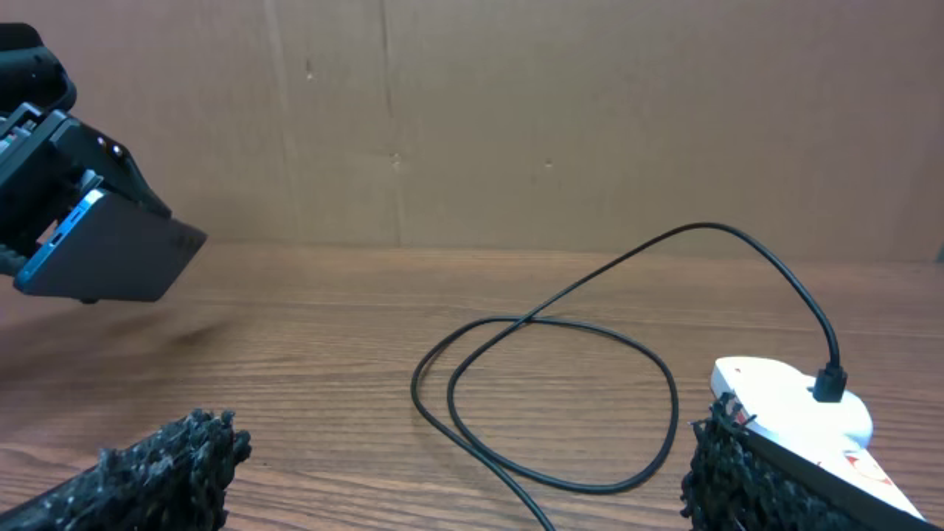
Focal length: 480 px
Prompt: gripper to the phone: go left or go right?
Response: Left!

Prompt: How far off is the phone from whoever took this picture? No need to be exact.
Response: Approximately 13 in.

